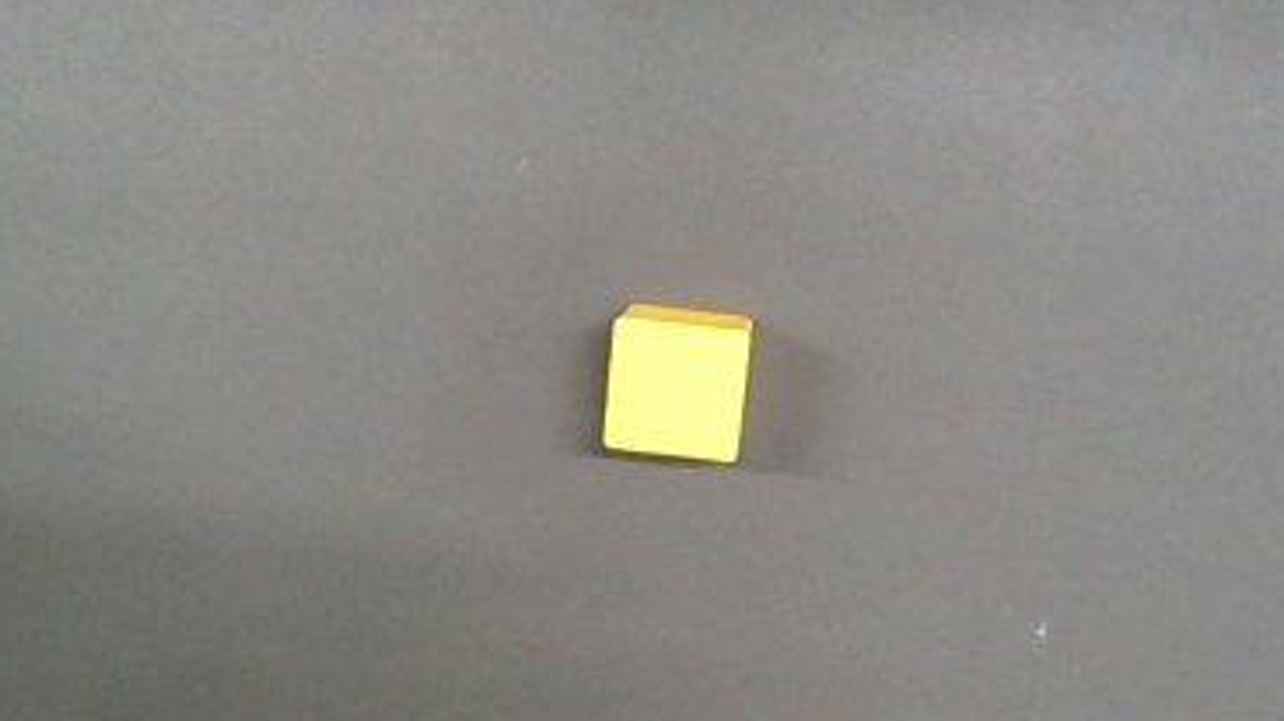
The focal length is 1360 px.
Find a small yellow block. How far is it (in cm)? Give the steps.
Location: (676, 386)
Opposite edges: (669, 457), (686, 308)
Apparent size = √((686 − 669)² + (457 − 308)²) = 150 px
Physical size ≈ 5.6 cm
Depth = focal length × physical size / apparent size = 1360 × 5.6 / 150 = 50.8 cm
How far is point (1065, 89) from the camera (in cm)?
52.1
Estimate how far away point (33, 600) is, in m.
0.580
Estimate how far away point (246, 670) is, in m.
0.583
